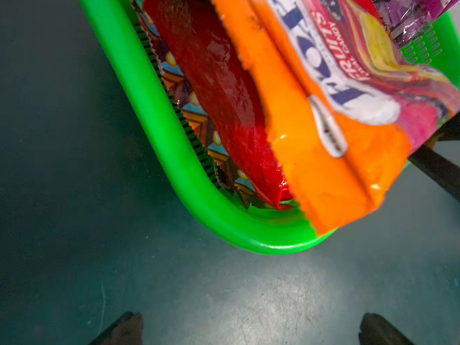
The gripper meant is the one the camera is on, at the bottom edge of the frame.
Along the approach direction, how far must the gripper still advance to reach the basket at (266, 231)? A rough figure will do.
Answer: 4cm.
